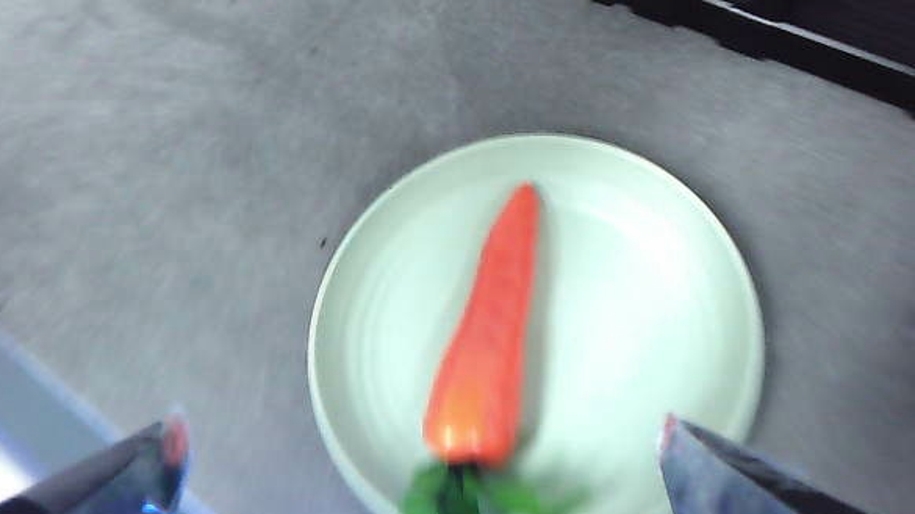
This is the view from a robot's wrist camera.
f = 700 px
Q: fingertips to the stubby orange toy carrot seen at (471, 417), forward component along the gripper's pointing direction only? Report lengths in inches. Tell me briefly.
A: Something like 5.5 inches.
Q: In gripper-forward terms, how far away is the pale sage-green round plate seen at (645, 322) from the tips? Report lengths in inches. Tell me briefly.
A: Still 7.1 inches.
Q: Side offset from my fingertips to the stubby orange toy carrot seen at (471, 417)? Report lengths in inches. Tell me briefly.
A: 0.8 inches right, roughly.
Q: Right or left: which way to slide the gripper toward the pale sage-green round plate? Tell me briefly.
A: Right, I think.
